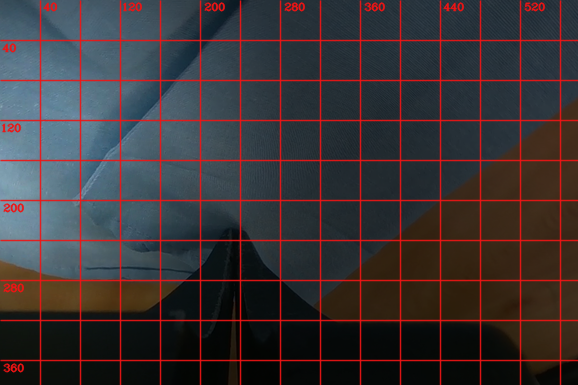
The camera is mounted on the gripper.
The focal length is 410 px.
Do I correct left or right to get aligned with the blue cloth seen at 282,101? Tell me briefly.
Right, judging by the image.
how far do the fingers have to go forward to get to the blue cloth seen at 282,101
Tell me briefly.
Close to 0.4 inches.
